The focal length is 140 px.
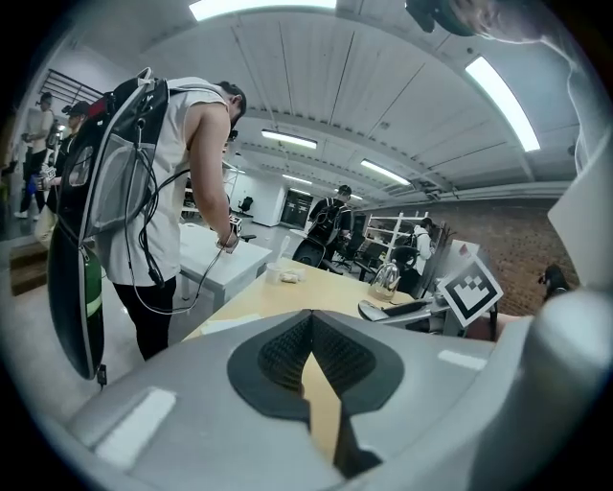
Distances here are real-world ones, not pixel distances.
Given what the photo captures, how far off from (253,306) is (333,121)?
2.953 meters

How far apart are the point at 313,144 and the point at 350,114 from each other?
0.905 m

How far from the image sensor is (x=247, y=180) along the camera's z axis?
4.876m

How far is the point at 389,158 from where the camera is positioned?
7.806 feet

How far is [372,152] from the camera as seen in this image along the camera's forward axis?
2724mm

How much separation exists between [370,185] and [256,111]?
3694 mm

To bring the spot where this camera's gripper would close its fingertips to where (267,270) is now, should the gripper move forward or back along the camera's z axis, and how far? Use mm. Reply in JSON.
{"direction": "forward", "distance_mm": 484}

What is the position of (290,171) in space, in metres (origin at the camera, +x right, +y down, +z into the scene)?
(-0.634, -2.446, 4.772)

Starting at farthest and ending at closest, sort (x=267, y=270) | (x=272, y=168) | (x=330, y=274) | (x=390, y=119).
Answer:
(x=272, y=168), (x=390, y=119), (x=330, y=274), (x=267, y=270)

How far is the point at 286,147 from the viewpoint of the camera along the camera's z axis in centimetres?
366.8

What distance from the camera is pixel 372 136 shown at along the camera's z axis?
7.229 ft

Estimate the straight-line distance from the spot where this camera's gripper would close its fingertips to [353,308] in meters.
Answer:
0.570

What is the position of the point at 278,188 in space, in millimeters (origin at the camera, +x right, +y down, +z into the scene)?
(-1090, -1870, 4939)

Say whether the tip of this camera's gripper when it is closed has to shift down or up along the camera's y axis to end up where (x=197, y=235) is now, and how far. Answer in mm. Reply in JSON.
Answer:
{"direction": "up", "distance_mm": 88}

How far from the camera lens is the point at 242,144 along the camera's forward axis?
12.691 ft

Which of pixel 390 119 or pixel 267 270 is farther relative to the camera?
pixel 390 119

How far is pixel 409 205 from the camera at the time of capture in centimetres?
388.8

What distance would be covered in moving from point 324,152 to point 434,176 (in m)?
2.714

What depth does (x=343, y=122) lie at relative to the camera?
2.075m

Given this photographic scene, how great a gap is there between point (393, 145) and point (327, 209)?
81.36 inches

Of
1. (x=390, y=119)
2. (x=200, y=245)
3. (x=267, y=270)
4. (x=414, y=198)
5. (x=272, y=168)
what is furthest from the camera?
(x=272, y=168)

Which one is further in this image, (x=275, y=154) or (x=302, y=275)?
(x=275, y=154)

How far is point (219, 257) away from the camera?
2.122ft

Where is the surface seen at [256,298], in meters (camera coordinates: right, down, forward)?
(-0.182, 0.202, 0.465)

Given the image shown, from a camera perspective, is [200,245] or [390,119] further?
[390,119]

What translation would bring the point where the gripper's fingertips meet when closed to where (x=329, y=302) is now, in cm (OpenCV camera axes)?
(8.3, 21.3, 47.7)

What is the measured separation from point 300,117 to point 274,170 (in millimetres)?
2806
